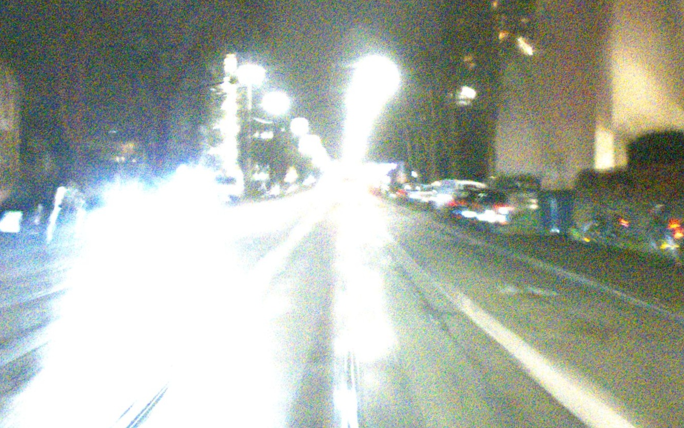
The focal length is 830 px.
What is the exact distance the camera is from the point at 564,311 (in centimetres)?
1020

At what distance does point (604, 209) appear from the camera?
72.0 ft

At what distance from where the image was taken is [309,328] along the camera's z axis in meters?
8.77

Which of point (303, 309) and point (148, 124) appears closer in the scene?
point (303, 309)

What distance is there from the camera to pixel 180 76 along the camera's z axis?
4053 centimetres

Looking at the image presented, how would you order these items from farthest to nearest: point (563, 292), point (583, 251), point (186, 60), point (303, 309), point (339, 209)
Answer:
point (339, 209) > point (186, 60) > point (583, 251) > point (563, 292) > point (303, 309)

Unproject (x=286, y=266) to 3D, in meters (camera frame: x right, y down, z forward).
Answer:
(-1.00, 0.90, 15.08)

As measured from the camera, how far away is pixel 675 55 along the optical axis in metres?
37.9

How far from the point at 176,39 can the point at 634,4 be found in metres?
21.4

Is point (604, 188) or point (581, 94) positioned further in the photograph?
point (581, 94)

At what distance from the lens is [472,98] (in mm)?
38389

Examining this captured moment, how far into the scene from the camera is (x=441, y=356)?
749cm

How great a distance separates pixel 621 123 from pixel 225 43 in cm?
1872

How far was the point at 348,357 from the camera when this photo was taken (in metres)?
7.43

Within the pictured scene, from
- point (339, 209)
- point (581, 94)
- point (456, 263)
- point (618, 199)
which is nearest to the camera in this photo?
point (456, 263)

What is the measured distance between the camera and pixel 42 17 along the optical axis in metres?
28.2

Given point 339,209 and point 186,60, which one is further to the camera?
point 339,209

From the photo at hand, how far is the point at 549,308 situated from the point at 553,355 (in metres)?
2.97

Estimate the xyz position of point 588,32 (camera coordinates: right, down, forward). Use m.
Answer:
(15.55, -10.93, 52.07)

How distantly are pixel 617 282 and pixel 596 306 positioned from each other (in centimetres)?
268

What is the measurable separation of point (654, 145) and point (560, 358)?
50.6 feet

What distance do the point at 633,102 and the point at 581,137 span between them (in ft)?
45.0

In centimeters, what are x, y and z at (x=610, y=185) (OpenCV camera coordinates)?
(685, -69, 2117)
